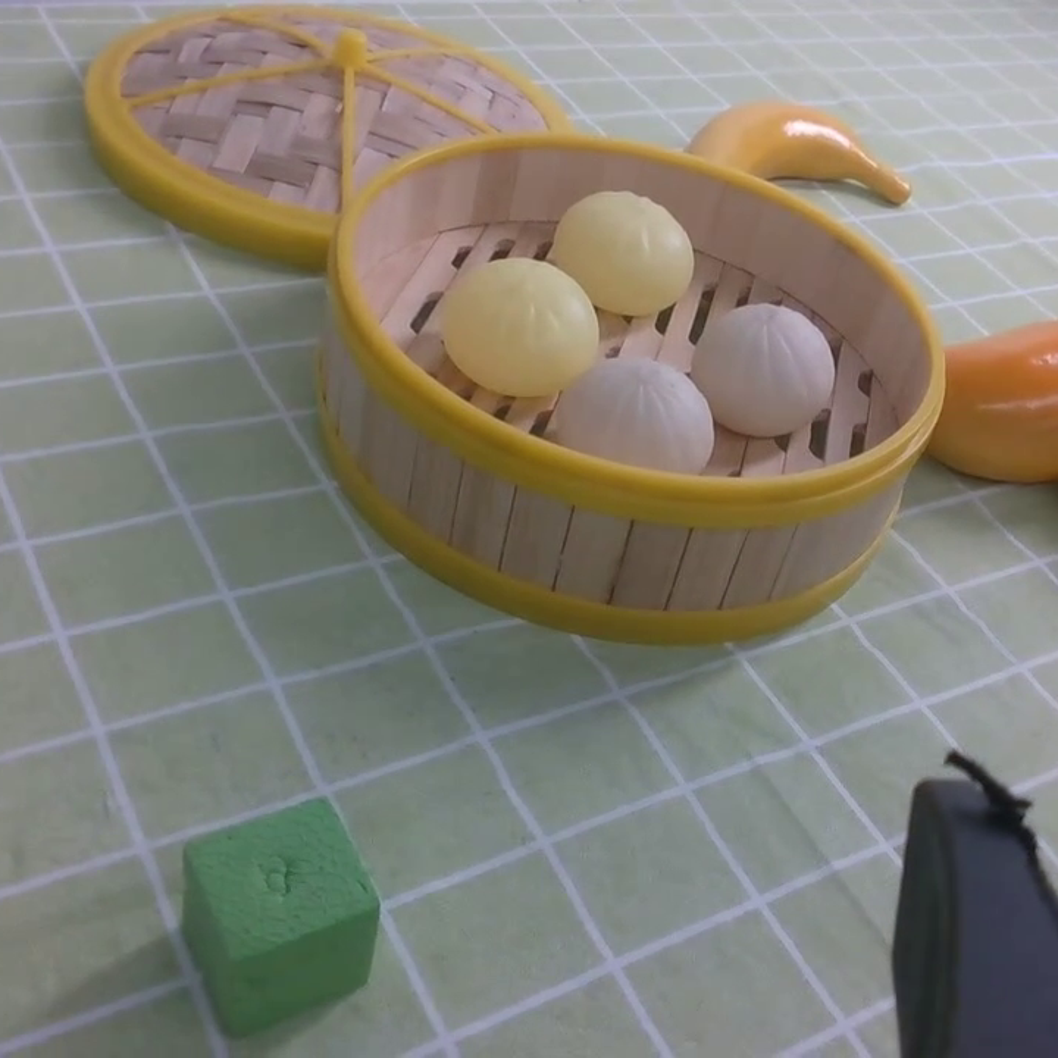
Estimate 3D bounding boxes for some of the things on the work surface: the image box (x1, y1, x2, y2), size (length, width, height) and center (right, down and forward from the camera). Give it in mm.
- green block: [182, 798, 381, 1036], [37, 36, 33], [-59, 93, 311] mm

